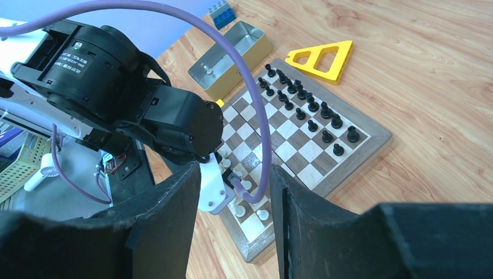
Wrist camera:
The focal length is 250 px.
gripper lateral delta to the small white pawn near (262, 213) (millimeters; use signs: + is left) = -34
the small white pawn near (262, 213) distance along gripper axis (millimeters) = 76
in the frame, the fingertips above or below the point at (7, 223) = above
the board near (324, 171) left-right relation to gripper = right
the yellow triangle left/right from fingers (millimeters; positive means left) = -197
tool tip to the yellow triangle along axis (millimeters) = 362
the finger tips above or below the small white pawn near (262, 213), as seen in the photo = above
